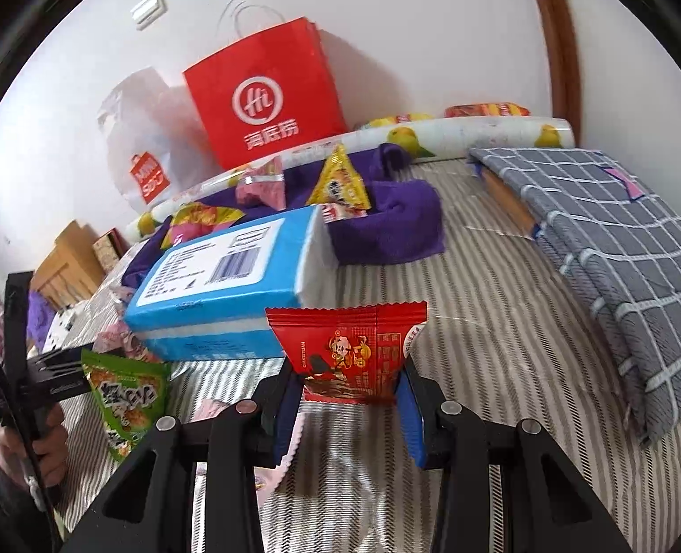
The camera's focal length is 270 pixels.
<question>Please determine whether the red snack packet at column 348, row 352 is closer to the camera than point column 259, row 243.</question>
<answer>Yes.</answer>
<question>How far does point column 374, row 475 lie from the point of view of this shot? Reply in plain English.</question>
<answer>Somewhere near 0.099 metres.</answer>
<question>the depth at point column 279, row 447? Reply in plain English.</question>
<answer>Its depth is about 0.069 metres.</answer>
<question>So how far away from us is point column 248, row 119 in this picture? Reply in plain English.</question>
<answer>Its depth is about 0.382 metres.</answer>
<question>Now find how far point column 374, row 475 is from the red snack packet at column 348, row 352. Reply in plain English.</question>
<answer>Roughly 0.064 metres.</answer>
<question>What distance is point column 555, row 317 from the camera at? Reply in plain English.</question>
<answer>About 0.130 metres from the camera.</answer>
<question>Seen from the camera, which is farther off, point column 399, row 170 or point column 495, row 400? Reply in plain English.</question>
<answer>Point column 399, row 170 sits farther back.</answer>
